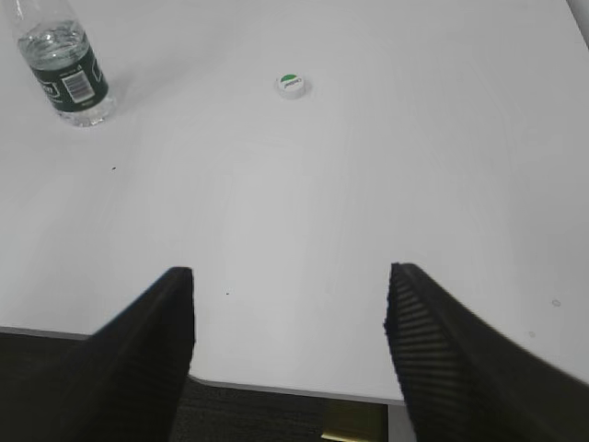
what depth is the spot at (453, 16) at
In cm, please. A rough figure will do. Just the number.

63

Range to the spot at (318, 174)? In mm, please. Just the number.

465

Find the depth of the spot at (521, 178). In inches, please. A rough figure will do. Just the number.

18

